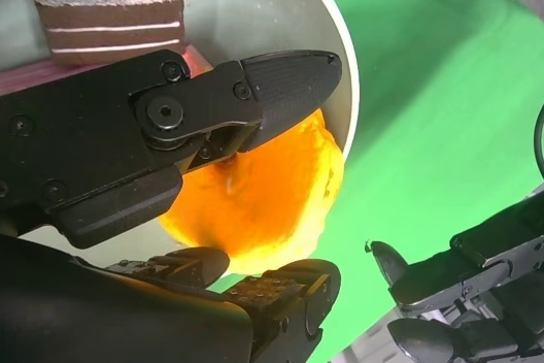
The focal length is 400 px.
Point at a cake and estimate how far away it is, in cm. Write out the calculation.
Position in the image: (112, 20)
Endpoints: (40, 19), (182, 19)
Apparent size = 182 − 40 = 142 px
Physical size ≈ 5.9 cm
Distance = focal length × physical size ÷ apparent size = 400 × 5.9 ÷ 142 = 16.6 cm
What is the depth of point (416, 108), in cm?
32.5
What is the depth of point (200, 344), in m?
0.068
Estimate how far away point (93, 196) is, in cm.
7.2
